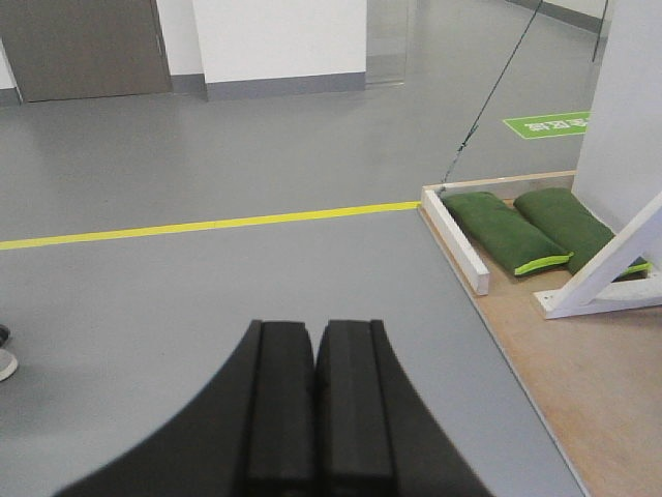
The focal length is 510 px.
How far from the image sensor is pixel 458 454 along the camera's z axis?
0.101m

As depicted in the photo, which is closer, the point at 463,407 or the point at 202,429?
the point at 202,429

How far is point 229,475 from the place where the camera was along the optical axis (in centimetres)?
8.1

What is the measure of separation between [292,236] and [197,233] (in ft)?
1.129

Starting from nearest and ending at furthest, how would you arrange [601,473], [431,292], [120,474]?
[120,474], [601,473], [431,292]

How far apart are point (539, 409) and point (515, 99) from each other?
2.103 meters

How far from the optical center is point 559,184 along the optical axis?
1855 mm

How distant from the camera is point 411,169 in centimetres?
216.6

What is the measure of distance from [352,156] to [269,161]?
374 mm

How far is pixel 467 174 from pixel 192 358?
53.91 inches

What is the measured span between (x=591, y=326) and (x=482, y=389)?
368mm

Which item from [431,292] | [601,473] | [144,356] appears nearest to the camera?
[601,473]

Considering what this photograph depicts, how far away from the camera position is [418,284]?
59.76 inches

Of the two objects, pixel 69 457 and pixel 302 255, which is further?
pixel 302 255

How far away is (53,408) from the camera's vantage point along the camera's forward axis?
120.6 centimetres

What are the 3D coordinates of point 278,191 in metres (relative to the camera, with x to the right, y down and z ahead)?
(-0.158, -0.140, 2.060)

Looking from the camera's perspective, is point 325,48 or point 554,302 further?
point 325,48

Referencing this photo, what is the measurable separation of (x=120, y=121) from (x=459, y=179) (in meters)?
1.868

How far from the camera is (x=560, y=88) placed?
114.89 inches

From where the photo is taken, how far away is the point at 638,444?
103.3 centimetres

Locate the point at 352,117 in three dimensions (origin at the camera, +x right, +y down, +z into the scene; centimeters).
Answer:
(18.3, -57.6, 271.4)

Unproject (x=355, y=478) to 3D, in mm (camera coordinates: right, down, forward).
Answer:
(6, 41, 84)

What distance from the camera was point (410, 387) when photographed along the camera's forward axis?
0.379ft
